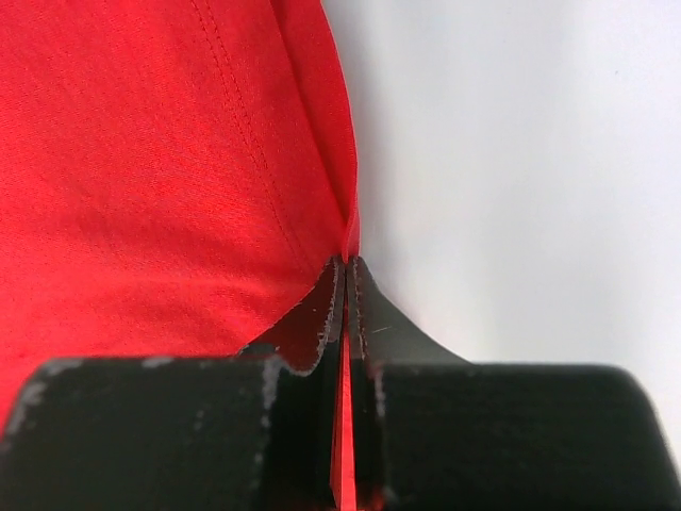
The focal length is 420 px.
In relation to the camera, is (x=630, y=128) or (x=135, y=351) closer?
(x=630, y=128)

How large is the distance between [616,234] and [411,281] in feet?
0.237

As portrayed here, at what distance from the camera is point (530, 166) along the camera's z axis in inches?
5.32

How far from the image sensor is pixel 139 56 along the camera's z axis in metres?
0.125

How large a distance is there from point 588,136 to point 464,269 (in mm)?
58

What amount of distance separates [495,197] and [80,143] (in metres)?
0.138

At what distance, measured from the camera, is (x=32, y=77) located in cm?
12.7

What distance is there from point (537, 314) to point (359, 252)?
71mm

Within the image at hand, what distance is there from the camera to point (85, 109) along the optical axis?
0.428ft

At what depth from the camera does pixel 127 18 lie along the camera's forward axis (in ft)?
0.400

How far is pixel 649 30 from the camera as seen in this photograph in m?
0.120

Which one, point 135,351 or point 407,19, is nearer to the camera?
point 407,19

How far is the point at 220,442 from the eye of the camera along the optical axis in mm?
30

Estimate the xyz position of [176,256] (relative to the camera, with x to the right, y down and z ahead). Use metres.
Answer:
(-0.061, -0.001, 0.149)

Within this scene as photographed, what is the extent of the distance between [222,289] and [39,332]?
0.267 ft

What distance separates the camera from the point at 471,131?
5.20 inches

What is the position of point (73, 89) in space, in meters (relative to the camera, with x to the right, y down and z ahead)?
(-0.085, -0.053, 0.128)

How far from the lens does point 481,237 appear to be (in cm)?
14.4

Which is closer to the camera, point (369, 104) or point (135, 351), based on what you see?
point (369, 104)

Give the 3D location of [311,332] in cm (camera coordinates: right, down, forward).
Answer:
(-0.7, 1.4, 7.9)

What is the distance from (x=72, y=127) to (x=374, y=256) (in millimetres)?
108
